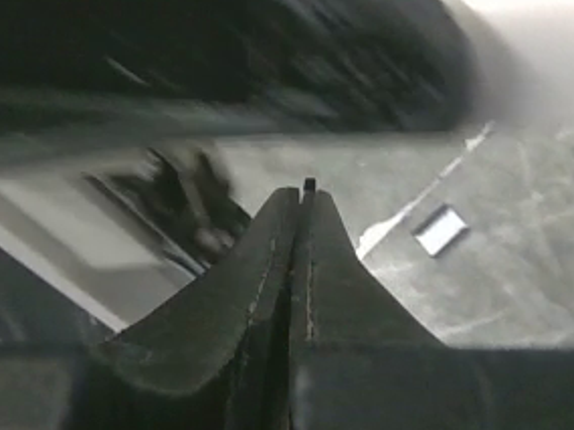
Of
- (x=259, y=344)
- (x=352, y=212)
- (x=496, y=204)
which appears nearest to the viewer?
(x=259, y=344)

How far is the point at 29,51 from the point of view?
69 mm

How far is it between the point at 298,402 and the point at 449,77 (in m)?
0.03

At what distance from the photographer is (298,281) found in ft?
0.33

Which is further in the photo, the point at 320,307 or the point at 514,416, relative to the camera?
the point at 320,307

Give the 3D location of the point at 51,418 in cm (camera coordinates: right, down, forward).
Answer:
(-0.9, 0.8, 3.4)

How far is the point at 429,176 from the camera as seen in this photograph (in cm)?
32.4

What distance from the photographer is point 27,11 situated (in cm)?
6.4

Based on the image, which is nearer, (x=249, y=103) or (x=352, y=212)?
(x=249, y=103)

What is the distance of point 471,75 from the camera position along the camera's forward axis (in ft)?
0.20

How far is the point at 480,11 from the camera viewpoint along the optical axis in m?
0.06

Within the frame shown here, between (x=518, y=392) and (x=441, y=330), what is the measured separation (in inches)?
11.55

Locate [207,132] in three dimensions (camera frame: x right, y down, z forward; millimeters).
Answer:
(-7, -7, 70)

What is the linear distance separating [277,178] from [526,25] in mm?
295

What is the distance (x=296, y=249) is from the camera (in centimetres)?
11.3

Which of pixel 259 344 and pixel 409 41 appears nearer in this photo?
pixel 409 41

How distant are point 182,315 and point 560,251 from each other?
24.1cm

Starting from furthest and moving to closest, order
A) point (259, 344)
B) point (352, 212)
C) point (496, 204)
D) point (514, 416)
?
point (352, 212)
point (496, 204)
point (259, 344)
point (514, 416)

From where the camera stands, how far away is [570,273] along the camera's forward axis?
300 millimetres

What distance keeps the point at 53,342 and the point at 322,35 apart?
362mm

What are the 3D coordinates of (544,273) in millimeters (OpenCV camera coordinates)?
(99, 22, 304)

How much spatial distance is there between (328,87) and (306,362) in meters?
0.03

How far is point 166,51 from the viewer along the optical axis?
0.06 metres
